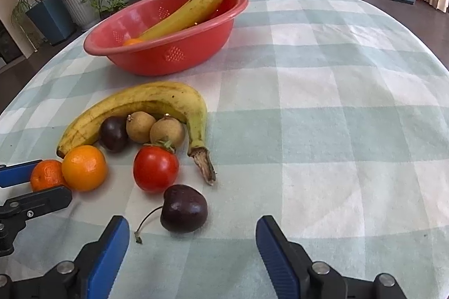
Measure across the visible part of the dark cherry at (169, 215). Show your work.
True span ~ 2.5 cm
Edges: (164, 191), (173, 233)
Span in pixels = sqrt((173 - 164)**2 + (233 - 191)**2) = 43 px
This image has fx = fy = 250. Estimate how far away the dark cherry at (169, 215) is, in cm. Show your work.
Depth = focal length * true span / span in pixels = 250 * 2.5 / 43 = 14.5 cm
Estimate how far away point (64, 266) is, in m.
0.07
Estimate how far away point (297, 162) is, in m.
0.15
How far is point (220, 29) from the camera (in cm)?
21.3
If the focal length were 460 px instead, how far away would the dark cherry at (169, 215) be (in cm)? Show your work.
Depth = focal length * true span / span in pixels = 460 * 2.5 / 43 = 26.7 cm
